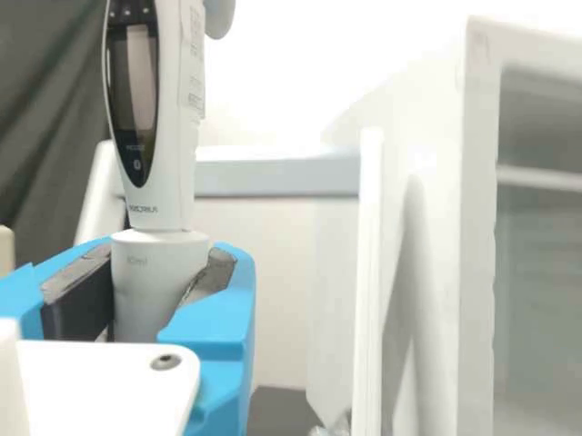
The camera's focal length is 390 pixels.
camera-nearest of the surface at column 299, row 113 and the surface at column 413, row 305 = The surface at column 413, row 305.
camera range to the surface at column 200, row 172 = 39 centimetres.
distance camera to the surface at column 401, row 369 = 37 centimetres.
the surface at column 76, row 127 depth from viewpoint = 107 centimetres.
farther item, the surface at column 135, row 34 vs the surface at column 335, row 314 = The surface at column 335, row 314.
